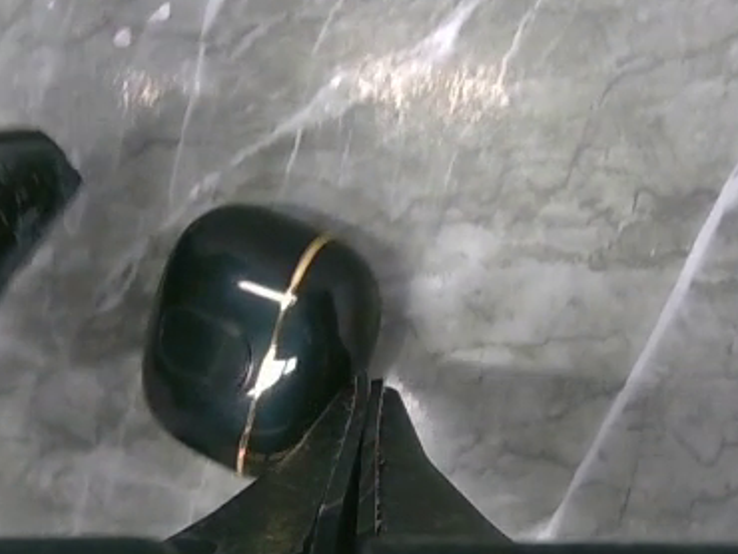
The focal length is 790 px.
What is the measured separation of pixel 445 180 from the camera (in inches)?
6.01

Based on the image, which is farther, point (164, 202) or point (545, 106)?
point (164, 202)

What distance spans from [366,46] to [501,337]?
0.063 m

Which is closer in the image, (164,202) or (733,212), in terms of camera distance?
(733,212)

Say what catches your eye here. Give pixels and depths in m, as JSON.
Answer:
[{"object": "case", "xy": [260, 333], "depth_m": 0.144}]

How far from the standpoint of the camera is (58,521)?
203mm

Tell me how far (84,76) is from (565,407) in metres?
0.125

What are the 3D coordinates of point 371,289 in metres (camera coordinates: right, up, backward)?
(0.001, -0.003, -0.152)

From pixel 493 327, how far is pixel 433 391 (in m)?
0.019

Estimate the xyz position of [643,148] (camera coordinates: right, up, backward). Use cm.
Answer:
(4.9, 2.3, -14.0)

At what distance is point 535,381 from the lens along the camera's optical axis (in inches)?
6.05

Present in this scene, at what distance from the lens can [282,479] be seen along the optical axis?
0.097 m

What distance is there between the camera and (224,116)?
0.545ft

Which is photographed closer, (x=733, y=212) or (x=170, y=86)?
(x=733, y=212)

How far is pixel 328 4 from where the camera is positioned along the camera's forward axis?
6.08 inches

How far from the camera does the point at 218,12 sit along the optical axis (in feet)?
0.533

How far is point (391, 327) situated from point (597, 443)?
4.7 centimetres

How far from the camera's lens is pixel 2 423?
203mm
